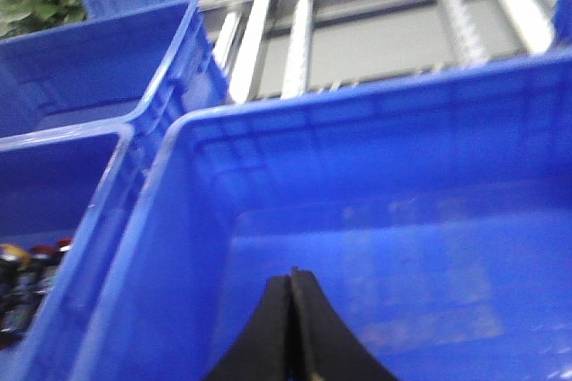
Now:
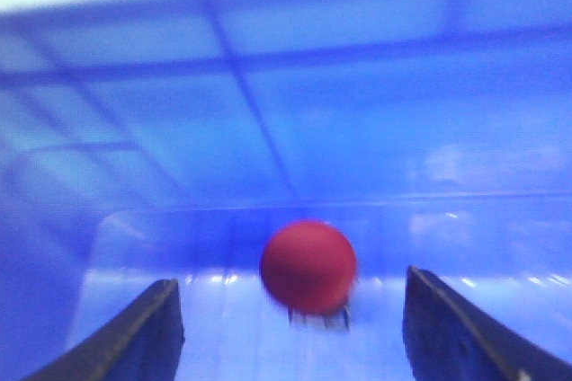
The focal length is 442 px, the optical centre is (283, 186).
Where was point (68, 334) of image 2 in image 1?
[224, 264]
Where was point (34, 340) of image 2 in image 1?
[214, 257]
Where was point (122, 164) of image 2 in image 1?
[256, 179]
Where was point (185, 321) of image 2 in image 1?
[281, 256]
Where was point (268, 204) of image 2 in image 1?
[320, 204]
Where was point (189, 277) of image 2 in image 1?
[281, 238]
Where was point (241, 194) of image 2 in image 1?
[307, 197]
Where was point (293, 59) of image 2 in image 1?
[332, 125]
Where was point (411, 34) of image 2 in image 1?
[370, 115]
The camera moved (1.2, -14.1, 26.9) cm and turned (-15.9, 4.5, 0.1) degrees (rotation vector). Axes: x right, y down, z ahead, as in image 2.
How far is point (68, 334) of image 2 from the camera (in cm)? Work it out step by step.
In image 1: (224, 264)
Lens distortion: small
With the camera's turn undone = (224, 264) rotated by (15.9, -4.5, -0.1) degrees = (189, 141)
Parallax in y = 141 - 334 = -193 px
Pixels from centre = 141 - 186 = -45 px
Depth = (focal length × move down - pixels from centre × move ahead) / parallax = (442 × (-14.1) - (-45) × 26.9) / (-193) = (-6232.2 - (-1210.5)) / (-193) = -5021.7 / (-193) = 26.0 cm
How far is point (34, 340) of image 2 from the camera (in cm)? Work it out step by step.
In image 1: (214, 257)
Lens distortion: small
With the camera's turn undone = (214, 257) rotated by (15.9, -4.5, -0.1) degrees = (178, 134)
Parallax in y = 134 - 340 = -206 px
Pixels from centre = 134 - 186 = -52 px
Depth = (focal length × move down - pixels from centre × move ahead) / parallax = (442 × (-14.1) - (-52) × 26.9) / (-206) = (-6232.2 - (-1398.8)) / (-206) = -4833.4 / (-206) = 23.5 cm
